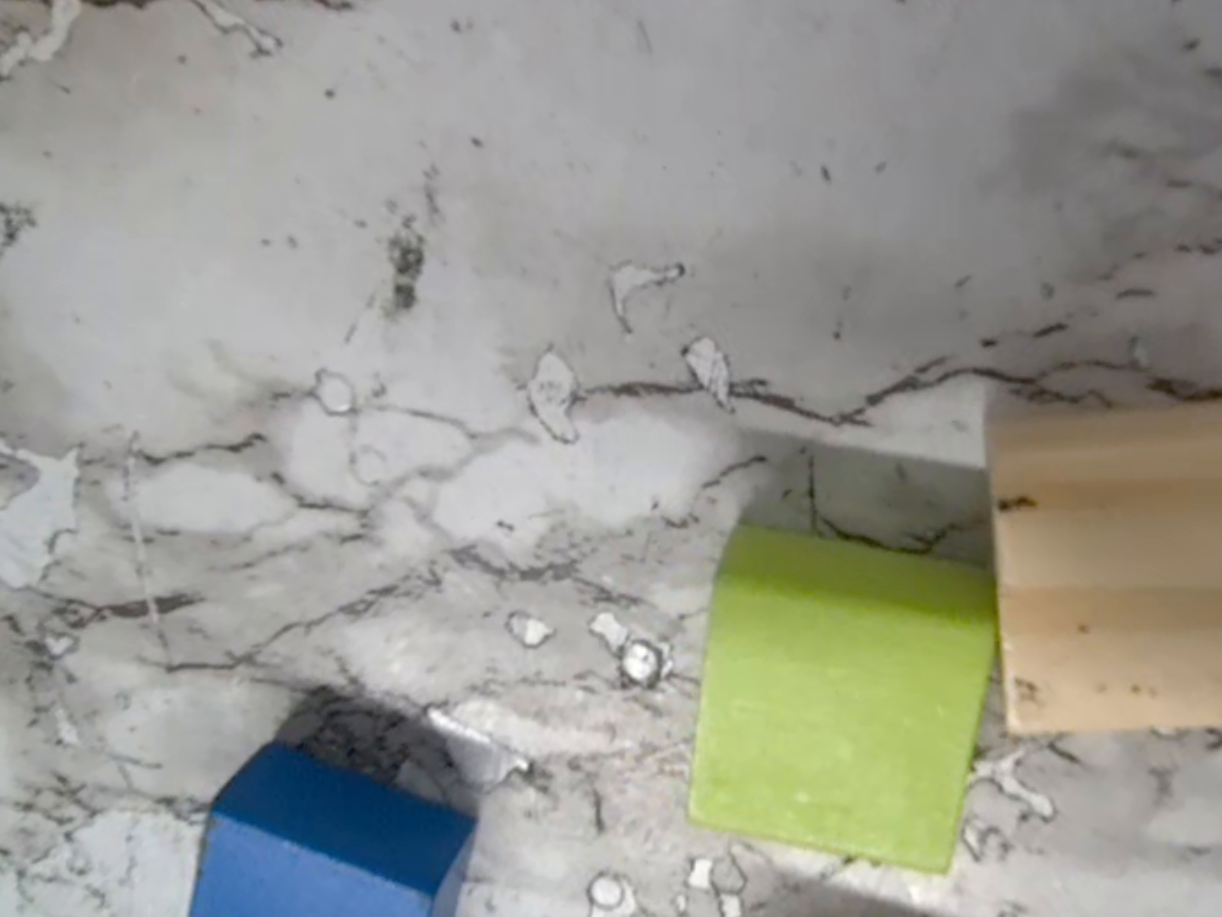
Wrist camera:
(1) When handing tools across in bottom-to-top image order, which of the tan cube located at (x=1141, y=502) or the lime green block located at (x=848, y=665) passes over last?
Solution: the tan cube
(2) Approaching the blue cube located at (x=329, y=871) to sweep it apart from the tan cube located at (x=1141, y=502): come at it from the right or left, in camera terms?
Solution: right
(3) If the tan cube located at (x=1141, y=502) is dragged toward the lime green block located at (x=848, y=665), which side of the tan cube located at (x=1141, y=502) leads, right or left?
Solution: left
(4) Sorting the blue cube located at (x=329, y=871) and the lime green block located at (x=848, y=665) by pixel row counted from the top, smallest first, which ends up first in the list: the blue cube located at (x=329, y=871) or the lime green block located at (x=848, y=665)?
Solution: the lime green block
